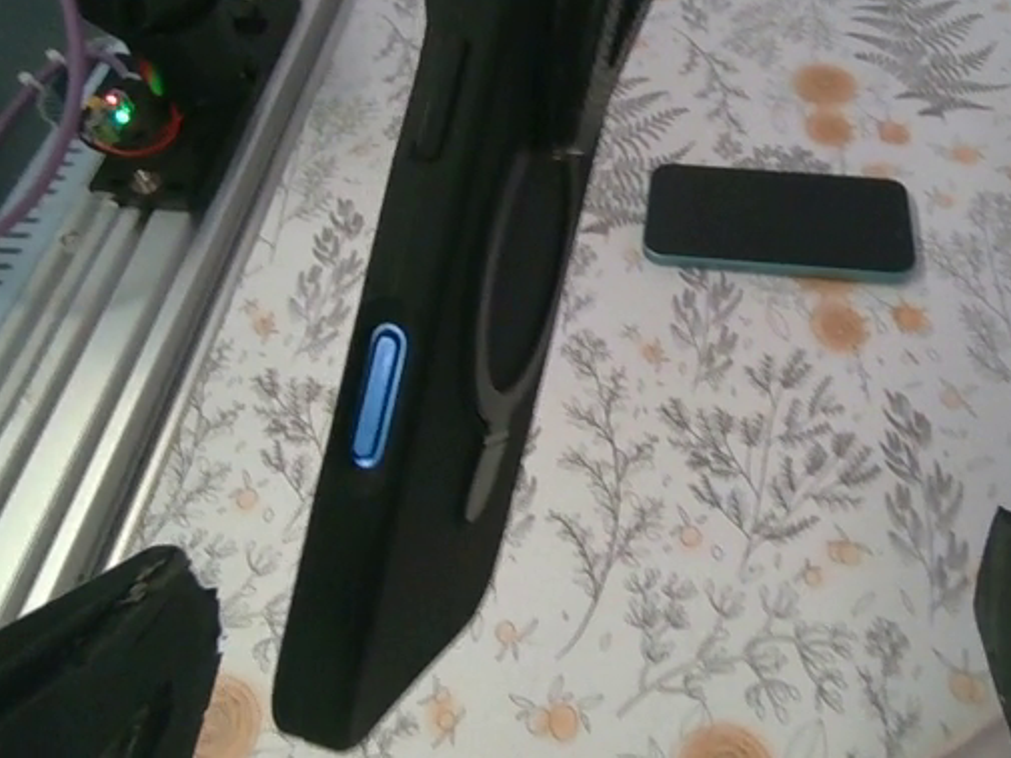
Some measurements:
### Give me a length estimate for the black phone @ (737, 219). (Unit: millimetres) No need to be exact.
147 mm.

### Tell me the distance from the camera to the black phone @ (737, 219). (Unit: millimetres) No need to be exact.
479 mm.

